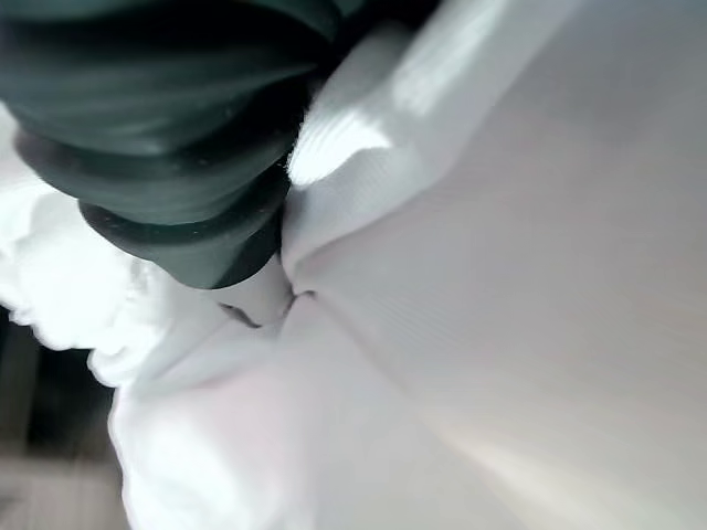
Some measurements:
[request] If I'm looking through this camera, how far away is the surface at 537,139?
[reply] ~6.9 centimetres
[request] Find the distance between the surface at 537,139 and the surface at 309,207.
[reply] ~4.7 centimetres
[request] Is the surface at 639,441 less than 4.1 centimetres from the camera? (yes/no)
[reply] no
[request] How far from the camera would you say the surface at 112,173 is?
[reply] ~5.4 centimetres
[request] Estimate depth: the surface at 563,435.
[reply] ~7.5 centimetres
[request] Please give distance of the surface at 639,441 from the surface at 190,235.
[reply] ~9.4 centimetres
